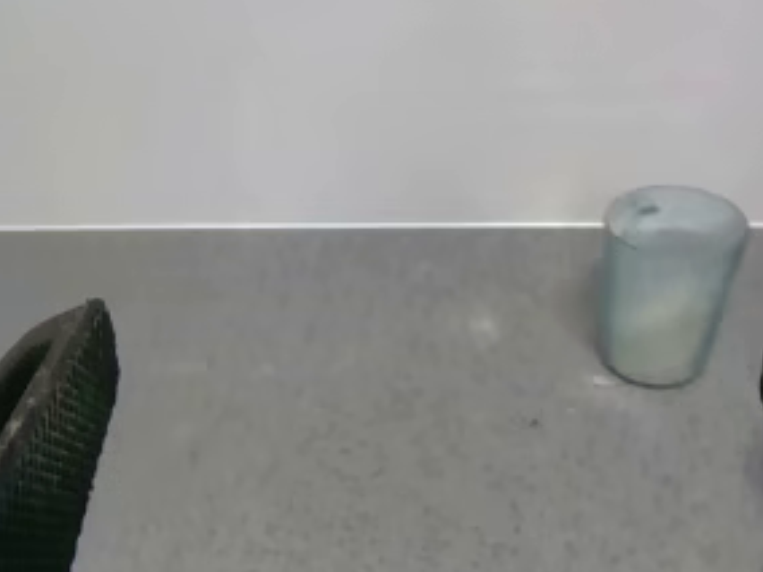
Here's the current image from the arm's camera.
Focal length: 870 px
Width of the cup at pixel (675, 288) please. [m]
0.073 m wide.
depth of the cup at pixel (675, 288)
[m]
The depth is 0.514 m.
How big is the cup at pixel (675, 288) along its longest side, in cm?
Around 13.2 cm, longest side.
